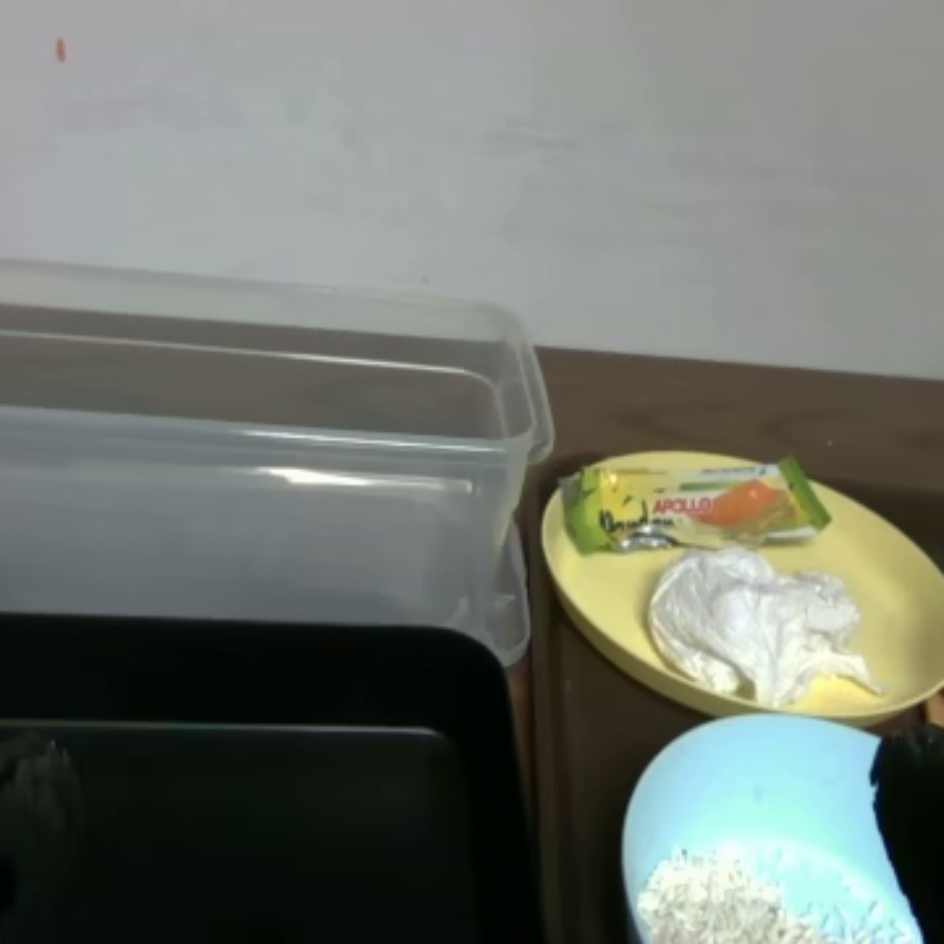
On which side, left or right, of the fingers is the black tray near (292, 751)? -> From what I can see, left.
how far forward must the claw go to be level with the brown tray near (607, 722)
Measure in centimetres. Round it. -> It's 18 centimetres.
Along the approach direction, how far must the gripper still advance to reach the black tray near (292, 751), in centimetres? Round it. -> About 15 centimetres.
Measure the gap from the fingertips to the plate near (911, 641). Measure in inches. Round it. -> About 14 inches from the plate near (911, 641).
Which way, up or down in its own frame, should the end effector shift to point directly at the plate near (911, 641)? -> For pointing at the plate near (911, 641), the required vertical shift in the gripper's frame is down.
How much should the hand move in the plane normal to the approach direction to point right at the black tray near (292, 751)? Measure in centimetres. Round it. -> Move the gripper 6 centimetres to the left and 14 centimetres down.
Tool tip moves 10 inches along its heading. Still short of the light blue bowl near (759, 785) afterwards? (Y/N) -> N.
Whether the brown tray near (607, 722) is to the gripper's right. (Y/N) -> Y.
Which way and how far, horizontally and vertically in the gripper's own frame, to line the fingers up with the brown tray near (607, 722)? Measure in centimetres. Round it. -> The alignment correction needed for the brown tray near (607, 722) in the gripper frame is 5 centimetres to the right and 15 centimetres down.
